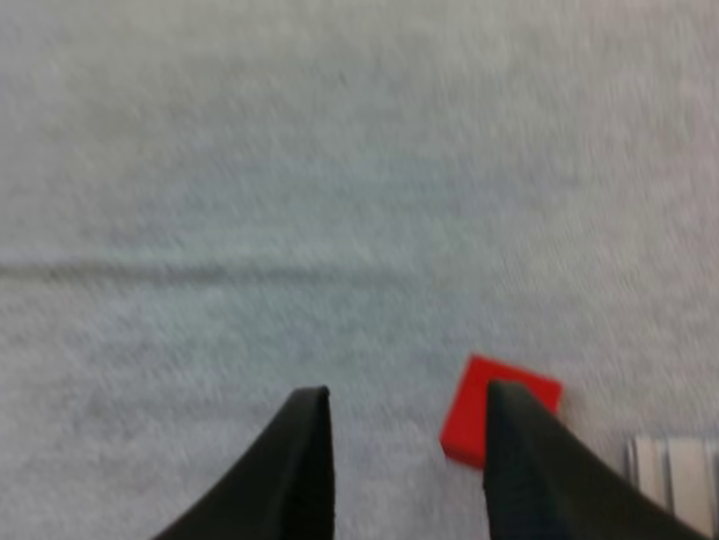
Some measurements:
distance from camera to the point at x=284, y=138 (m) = 0.411
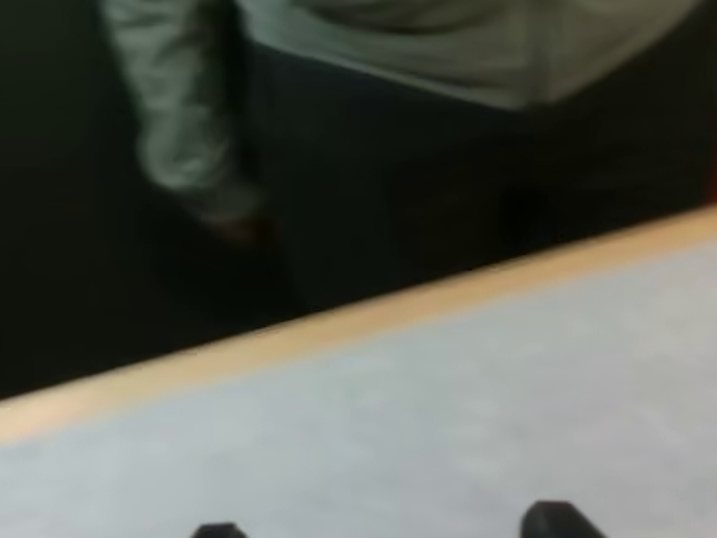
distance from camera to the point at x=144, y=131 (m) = 0.927
